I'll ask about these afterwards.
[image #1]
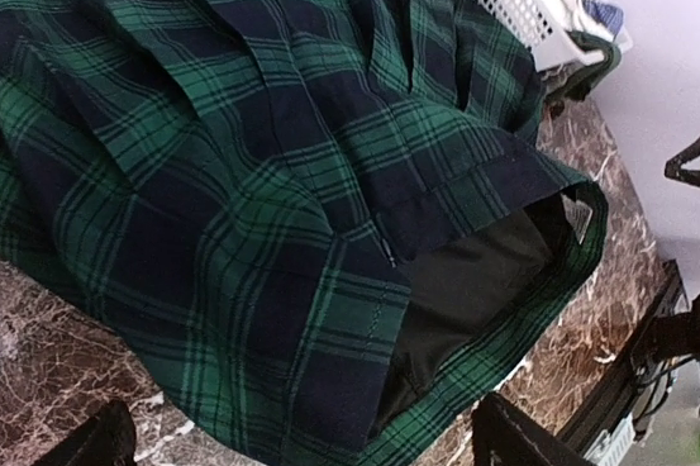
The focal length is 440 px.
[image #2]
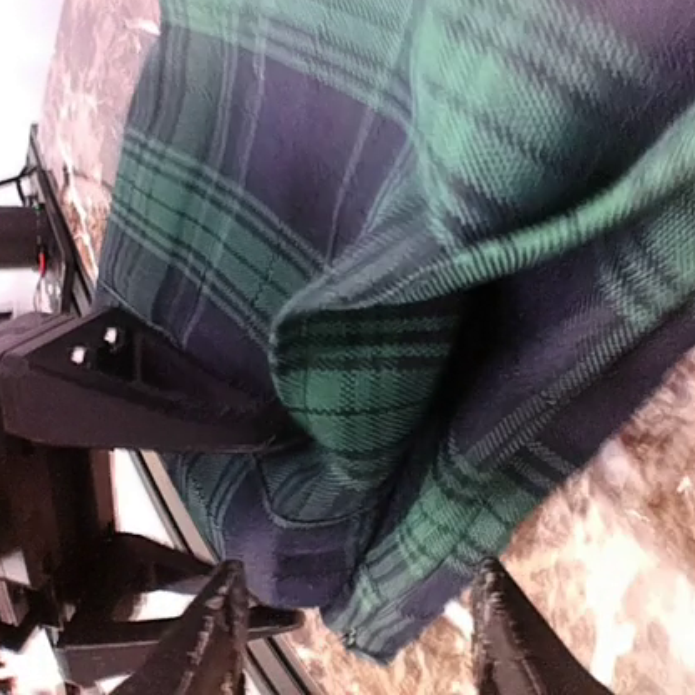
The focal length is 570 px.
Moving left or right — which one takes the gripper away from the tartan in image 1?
right

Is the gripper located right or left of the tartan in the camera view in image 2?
left

